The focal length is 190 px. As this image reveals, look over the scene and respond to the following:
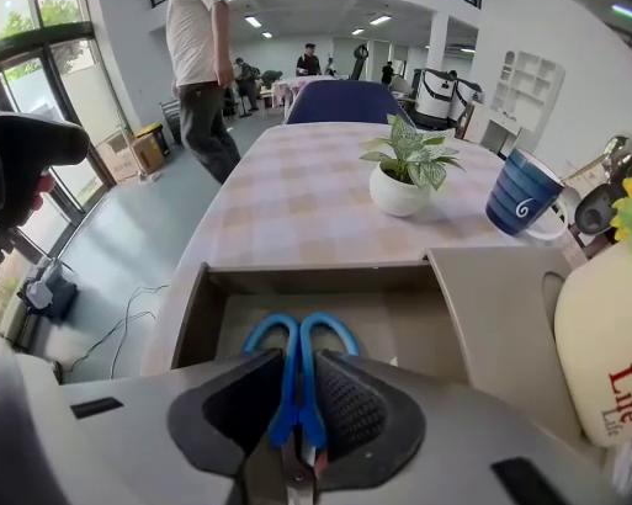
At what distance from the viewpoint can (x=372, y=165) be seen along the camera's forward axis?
251 mm

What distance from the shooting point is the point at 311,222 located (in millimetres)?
177

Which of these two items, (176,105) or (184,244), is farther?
(176,105)

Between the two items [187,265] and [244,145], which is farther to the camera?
[244,145]

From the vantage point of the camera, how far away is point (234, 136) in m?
2.56

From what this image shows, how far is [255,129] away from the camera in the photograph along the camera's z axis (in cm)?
270.9

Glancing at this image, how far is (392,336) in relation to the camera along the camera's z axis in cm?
10.9

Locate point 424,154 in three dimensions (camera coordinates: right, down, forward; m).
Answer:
(0.086, -0.077, 0.128)

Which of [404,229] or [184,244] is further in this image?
[184,244]

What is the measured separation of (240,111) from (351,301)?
6.22 metres

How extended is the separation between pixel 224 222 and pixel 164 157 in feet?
11.17

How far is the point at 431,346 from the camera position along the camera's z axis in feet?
0.34

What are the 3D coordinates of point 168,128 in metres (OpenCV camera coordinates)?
(-2.599, -2.275, 2.409)

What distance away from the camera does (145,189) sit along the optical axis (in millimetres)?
1661

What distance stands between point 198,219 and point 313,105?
1.24m

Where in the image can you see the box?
(312,274)

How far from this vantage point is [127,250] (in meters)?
1.08

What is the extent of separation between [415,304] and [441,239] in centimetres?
8.6
